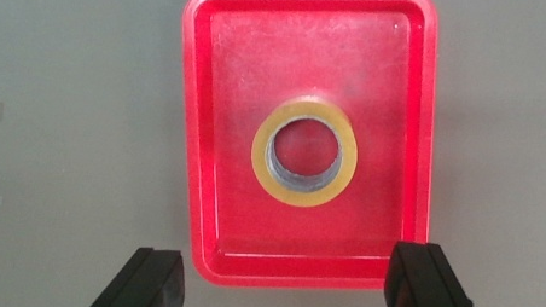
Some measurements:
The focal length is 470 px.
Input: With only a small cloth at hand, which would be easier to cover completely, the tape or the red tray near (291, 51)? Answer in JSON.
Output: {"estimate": "the tape"}
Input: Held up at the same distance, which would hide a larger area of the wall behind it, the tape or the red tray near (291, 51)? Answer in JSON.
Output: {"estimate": "the red tray"}
